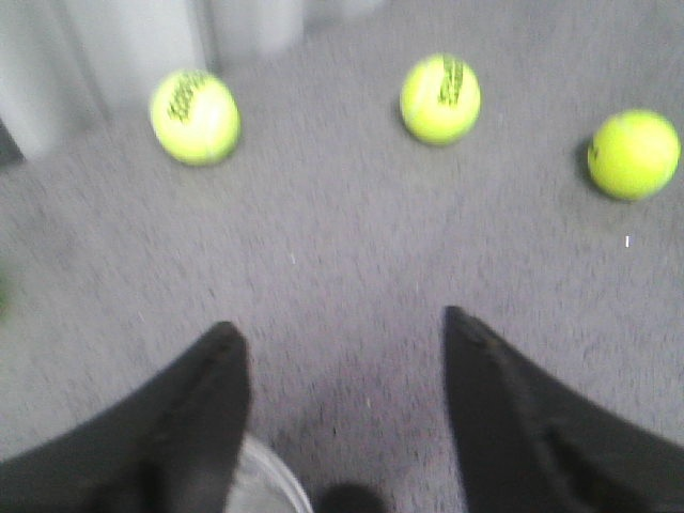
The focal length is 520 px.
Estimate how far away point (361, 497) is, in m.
0.316
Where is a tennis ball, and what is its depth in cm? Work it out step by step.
Location: (635, 149)
Edges: (603, 123), (665, 185)
Size in pixels = sqrt((665 - 603)^2 + (185 - 123)^2) = 88 px
Actual size ≈ 7.0 cm
Distance from the camera = focal length * actual size / size in pixels = 520 * 7.0 / 88 = 41.4 cm
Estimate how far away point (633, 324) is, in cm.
39.0
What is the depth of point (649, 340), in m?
0.383
